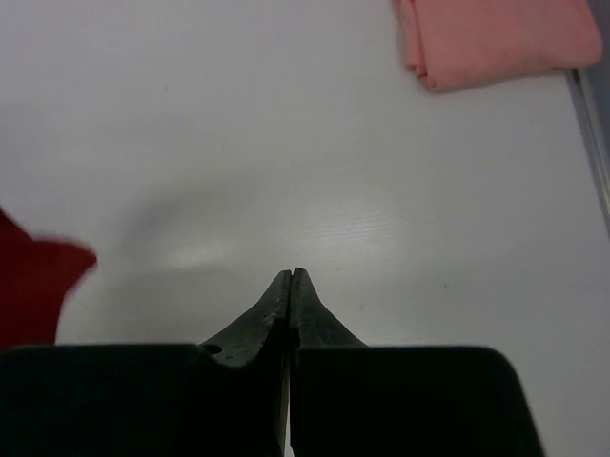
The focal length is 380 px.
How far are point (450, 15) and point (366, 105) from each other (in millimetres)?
126

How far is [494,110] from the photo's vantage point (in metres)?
0.42

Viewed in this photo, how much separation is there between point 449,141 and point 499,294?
173mm

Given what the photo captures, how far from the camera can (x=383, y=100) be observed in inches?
16.24

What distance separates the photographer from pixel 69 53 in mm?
399

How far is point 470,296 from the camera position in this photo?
0.39 m

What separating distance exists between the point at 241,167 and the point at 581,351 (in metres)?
0.41

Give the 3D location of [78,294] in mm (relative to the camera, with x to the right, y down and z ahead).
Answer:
(-225, 62, 368)

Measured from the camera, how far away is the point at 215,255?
1.248 feet

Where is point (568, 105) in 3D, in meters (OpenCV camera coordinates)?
(0.301, -0.145, 0.429)

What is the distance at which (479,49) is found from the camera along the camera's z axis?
38.8 centimetres

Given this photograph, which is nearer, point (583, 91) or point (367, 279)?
point (367, 279)

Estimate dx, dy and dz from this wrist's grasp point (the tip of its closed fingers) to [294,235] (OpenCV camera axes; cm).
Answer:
(-0.8, -1.5, 23.8)

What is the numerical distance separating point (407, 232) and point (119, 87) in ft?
1.12

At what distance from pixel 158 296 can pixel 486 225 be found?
34.8cm

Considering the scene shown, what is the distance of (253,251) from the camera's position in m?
0.38

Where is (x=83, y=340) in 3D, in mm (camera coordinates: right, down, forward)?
(-217, 106, 363)

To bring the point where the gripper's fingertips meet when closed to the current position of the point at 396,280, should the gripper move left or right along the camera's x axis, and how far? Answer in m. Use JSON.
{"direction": "right", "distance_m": 0.098}

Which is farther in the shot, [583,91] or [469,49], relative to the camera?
[583,91]

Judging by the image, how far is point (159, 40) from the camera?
16.00 inches

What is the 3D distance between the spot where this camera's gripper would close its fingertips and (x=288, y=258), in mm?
236

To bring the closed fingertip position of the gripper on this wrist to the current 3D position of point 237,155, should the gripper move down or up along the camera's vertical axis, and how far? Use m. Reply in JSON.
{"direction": "up", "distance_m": 0.098}

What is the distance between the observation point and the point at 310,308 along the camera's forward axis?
10.2 centimetres

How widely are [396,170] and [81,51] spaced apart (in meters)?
0.36
